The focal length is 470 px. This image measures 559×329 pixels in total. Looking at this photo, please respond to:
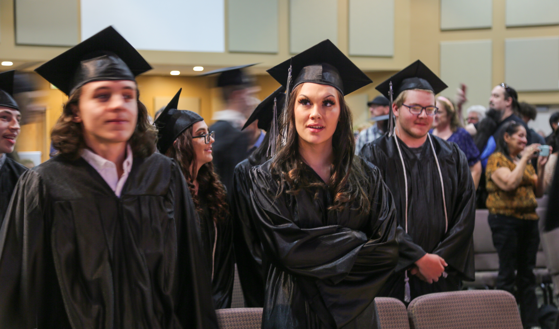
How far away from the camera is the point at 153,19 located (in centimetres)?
788

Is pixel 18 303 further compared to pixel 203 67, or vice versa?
pixel 203 67

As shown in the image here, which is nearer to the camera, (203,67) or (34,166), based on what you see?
(34,166)

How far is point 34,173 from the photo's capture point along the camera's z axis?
4.92 feet

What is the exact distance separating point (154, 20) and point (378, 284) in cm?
716

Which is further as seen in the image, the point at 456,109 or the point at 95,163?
the point at 456,109

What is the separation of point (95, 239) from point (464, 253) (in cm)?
222

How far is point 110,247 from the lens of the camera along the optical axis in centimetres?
152

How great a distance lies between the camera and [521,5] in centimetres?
913

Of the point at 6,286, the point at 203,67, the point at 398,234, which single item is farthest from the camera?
the point at 203,67

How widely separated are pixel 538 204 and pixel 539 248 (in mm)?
702

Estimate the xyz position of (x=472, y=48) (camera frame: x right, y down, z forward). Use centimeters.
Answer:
(380, -229, 923)

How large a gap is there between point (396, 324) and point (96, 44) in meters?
1.72

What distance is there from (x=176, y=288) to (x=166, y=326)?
0.41 ft

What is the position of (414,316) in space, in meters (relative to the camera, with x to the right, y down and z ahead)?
(0.62, 0.70, 2.16)

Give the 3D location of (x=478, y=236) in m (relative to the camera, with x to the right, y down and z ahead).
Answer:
(1.94, 0.70, 4.56)

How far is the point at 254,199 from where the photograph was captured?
192 centimetres

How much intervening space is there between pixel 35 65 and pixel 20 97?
4883 millimetres

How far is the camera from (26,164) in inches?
141

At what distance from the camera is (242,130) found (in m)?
3.46

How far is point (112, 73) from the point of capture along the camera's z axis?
5.20 feet

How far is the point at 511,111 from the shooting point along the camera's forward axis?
5.23 meters

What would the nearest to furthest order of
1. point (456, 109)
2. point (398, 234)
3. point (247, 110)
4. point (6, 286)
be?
point (6, 286) → point (398, 234) → point (247, 110) → point (456, 109)
